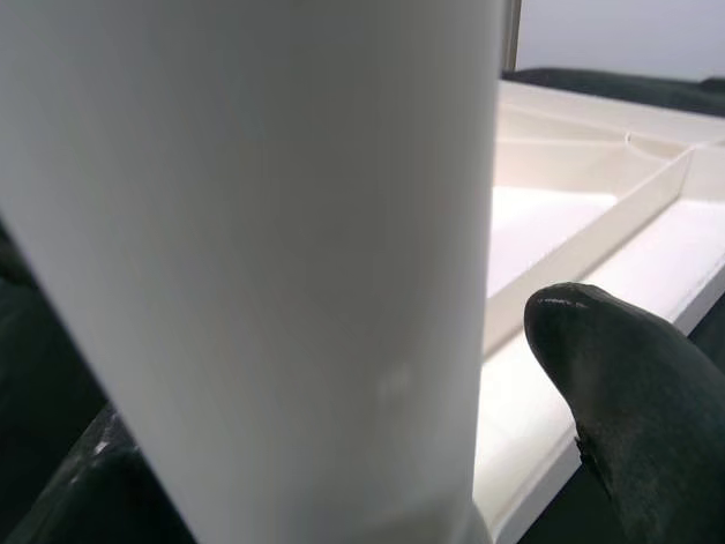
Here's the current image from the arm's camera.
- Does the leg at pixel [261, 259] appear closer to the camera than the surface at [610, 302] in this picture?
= yes
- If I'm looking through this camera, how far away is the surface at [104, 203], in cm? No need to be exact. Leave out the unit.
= 5
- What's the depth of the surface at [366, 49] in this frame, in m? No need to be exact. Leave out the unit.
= 0.04
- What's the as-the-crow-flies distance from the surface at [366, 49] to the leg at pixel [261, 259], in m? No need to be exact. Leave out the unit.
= 0.02
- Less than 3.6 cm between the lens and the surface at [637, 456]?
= no
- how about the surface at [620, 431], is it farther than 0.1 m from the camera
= no
